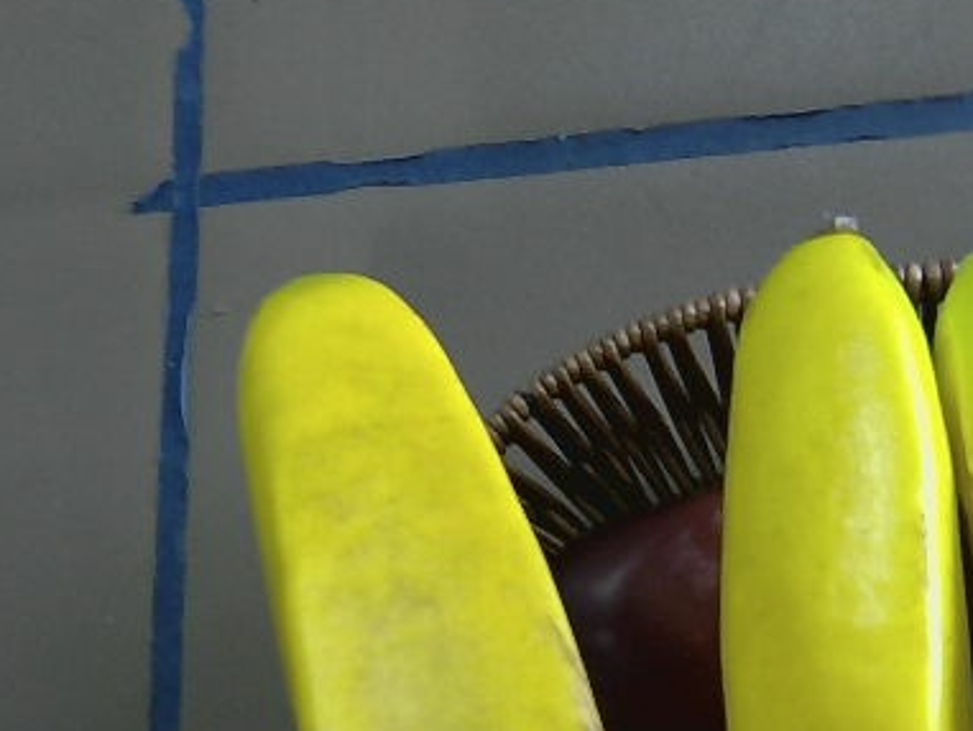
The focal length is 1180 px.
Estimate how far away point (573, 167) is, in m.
0.321
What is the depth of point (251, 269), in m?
0.344
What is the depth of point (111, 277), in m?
0.357
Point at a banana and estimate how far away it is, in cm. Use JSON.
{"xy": [841, 571], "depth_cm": 19.5}
